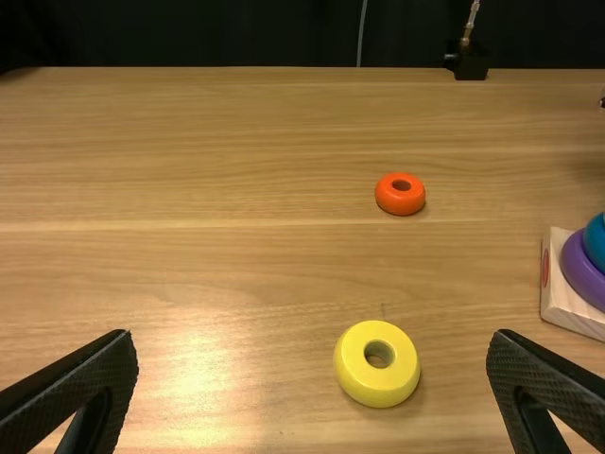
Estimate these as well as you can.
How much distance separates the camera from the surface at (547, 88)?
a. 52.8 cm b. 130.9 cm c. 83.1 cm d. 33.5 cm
a. 52.8 cm
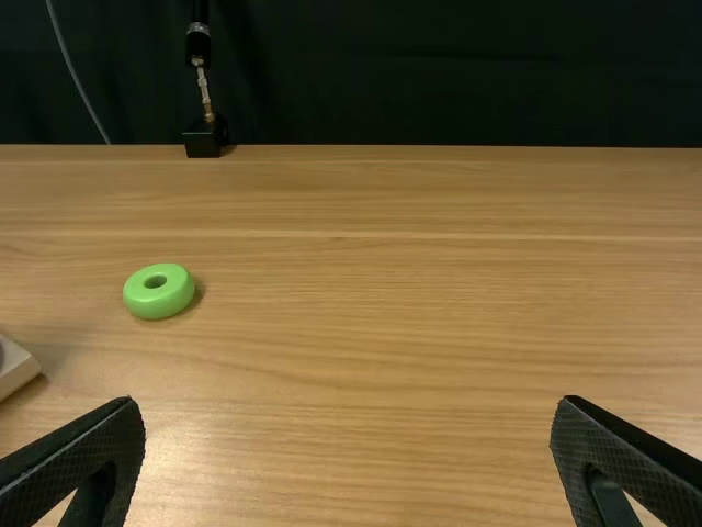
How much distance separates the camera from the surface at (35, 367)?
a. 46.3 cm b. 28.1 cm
b. 28.1 cm
